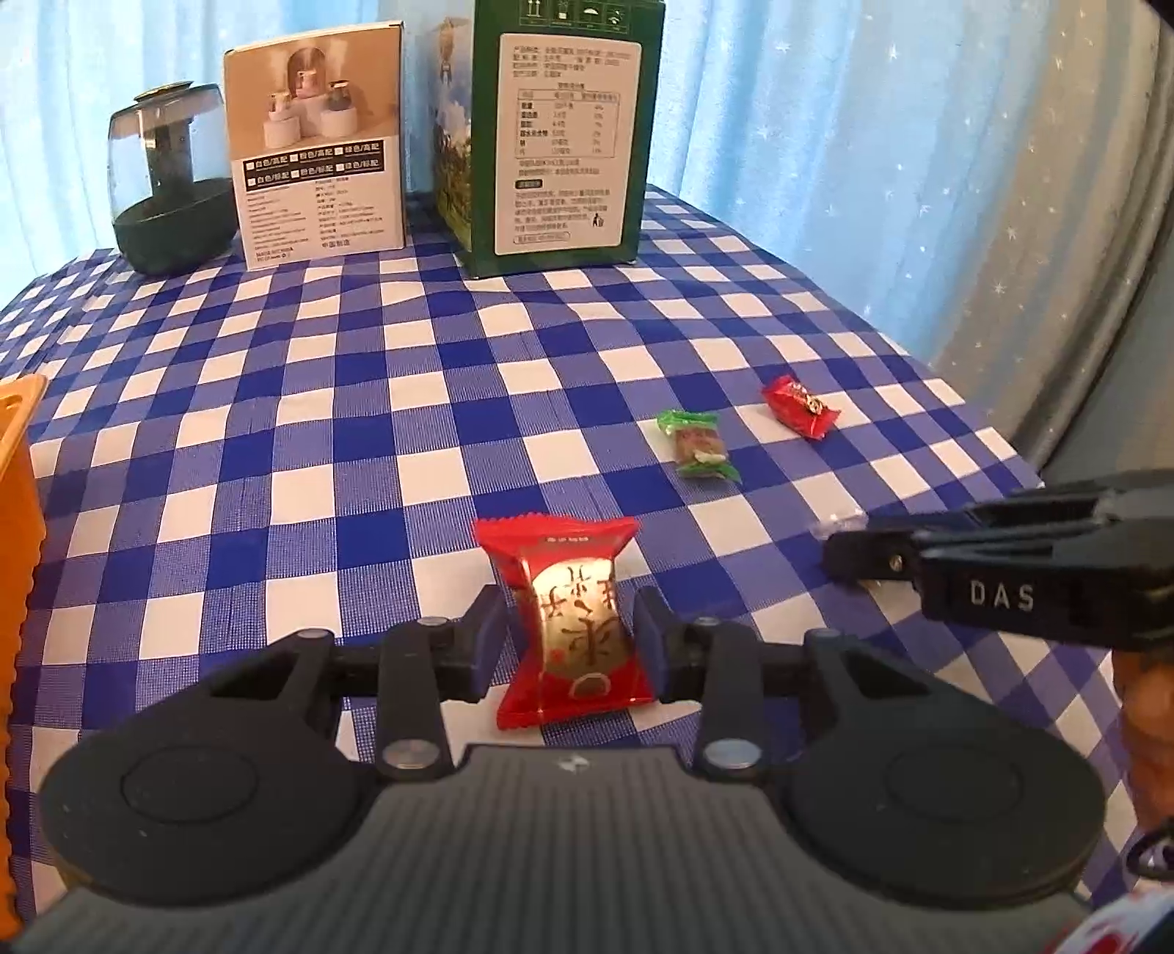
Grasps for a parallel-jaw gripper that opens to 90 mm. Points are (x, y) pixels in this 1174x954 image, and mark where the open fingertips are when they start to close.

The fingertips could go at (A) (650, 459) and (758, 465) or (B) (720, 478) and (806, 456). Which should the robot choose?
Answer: A

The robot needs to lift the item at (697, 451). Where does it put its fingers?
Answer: [[644, 453], [740, 450]]

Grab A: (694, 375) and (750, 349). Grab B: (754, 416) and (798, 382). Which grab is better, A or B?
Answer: B

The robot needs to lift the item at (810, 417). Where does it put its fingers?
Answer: [[752, 430], [834, 398]]

